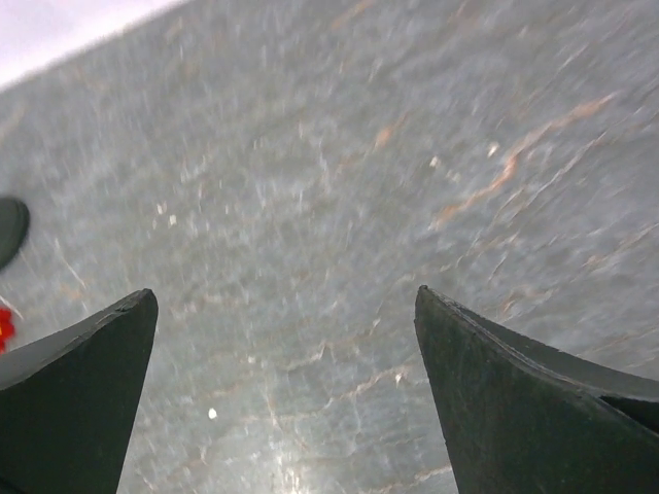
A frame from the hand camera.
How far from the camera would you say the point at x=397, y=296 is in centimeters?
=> 36.4 centimetres
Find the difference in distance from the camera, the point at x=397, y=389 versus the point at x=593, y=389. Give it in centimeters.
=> 26.6 centimetres
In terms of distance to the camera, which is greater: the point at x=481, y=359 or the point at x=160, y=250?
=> The point at x=160, y=250
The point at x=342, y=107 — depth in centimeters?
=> 45.2 centimetres
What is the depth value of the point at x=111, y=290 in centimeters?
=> 44.8 centimetres
